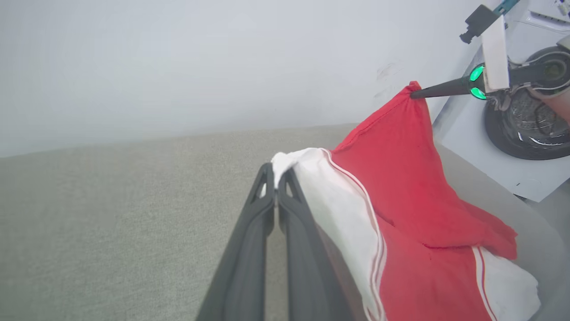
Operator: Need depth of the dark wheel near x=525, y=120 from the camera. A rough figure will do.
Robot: ~93 centimetres
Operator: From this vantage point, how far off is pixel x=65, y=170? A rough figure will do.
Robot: ~34 centimetres
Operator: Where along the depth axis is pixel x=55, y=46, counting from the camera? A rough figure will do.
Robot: ~43 centimetres
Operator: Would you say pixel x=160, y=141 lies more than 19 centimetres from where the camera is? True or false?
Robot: true
